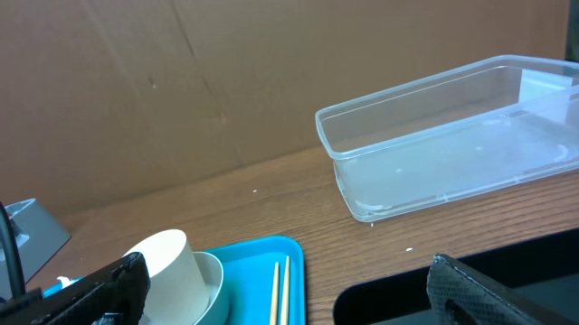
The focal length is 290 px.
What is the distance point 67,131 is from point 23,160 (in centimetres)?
14.2

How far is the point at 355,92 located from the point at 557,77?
30.2cm

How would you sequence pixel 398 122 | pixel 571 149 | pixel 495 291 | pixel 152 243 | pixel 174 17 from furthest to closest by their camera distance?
1. pixel 174 17
2. pixel 398 122
3. pixel 571 149
4. pixel 152 243
5. pixel 495 291

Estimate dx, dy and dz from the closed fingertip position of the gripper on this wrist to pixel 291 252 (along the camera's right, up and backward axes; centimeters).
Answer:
(0.6, -7.6, -26.3)

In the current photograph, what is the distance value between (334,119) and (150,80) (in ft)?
1.221

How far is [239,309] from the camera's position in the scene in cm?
31.6

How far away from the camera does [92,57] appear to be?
0.558 m

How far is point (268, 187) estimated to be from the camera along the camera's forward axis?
1.790 feet

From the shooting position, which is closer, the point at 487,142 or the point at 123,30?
the point at 487,142

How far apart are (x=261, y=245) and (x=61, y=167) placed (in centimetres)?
57.2

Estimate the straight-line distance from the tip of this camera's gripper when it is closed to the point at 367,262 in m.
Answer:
0.256

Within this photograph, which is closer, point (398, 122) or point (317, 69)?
point (398, 122)

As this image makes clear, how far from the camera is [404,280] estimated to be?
0.244m

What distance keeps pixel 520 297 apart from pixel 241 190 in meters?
0.520

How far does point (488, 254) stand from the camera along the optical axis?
239 mm

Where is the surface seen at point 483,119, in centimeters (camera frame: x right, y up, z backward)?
(20.7, 4.4, -30.6)

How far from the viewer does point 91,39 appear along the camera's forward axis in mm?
544

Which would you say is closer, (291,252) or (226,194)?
(291,252)

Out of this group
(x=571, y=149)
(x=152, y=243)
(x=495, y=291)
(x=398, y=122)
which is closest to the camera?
(x=495, y=291)

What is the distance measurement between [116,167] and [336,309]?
616 mm

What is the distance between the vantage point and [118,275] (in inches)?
3.10

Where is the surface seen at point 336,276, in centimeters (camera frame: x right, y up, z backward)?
(5.4, -12.6, -31.8)

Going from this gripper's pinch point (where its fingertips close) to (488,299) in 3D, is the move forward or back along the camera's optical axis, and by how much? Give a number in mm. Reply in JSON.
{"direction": "back", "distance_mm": 27}

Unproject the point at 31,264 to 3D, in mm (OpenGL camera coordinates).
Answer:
(-461, -187, -524)

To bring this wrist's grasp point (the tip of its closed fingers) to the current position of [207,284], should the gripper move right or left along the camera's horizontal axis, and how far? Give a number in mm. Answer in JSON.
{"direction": "left", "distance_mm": 91}

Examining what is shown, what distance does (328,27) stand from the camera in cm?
53.3

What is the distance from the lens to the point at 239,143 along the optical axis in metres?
0.639
